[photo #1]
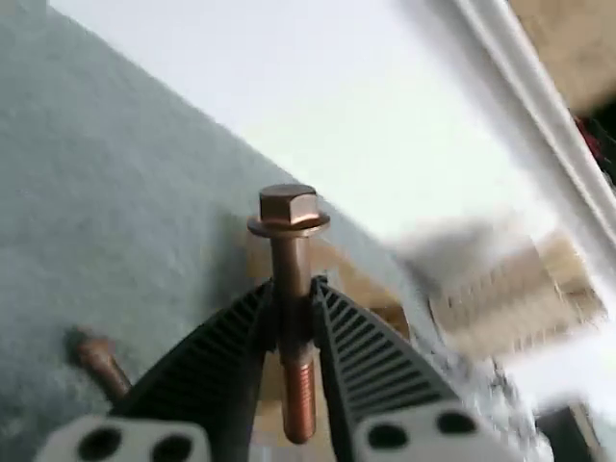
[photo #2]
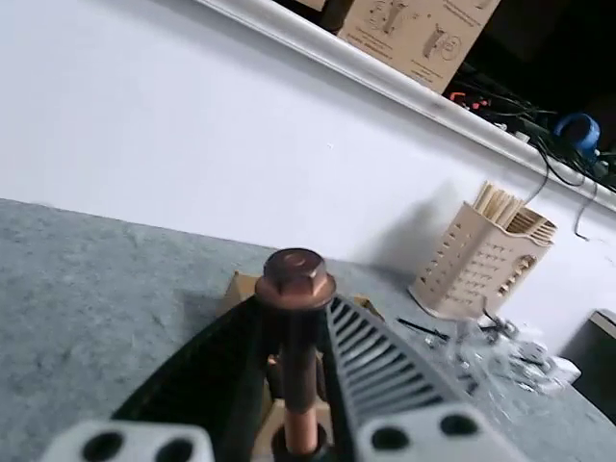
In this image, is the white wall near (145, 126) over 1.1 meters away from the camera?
Nope.

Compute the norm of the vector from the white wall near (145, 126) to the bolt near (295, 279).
Approximately 0.383 meters.

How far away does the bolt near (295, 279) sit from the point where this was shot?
Approximately 0.115 meters.

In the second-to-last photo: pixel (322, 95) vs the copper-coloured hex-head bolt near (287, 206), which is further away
Pixel (322, 95).

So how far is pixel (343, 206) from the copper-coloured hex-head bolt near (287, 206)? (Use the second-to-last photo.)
Approximately 0.447 meters.

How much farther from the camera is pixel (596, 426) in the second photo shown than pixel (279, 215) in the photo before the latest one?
0.473 meters.

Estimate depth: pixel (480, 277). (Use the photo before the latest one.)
Approximately 0.575 meters.

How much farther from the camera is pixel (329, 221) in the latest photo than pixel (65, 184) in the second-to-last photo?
0.319 meters.

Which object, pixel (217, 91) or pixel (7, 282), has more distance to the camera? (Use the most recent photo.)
Pixel (217, 91).

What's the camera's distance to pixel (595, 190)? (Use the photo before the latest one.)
Approximately 0.548 meters.

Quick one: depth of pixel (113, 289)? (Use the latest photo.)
Approximately 0.384 meters.

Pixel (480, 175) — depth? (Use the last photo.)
Approximately 0.672 meters.

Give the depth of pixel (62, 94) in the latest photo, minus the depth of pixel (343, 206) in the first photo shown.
-0.143 meters.

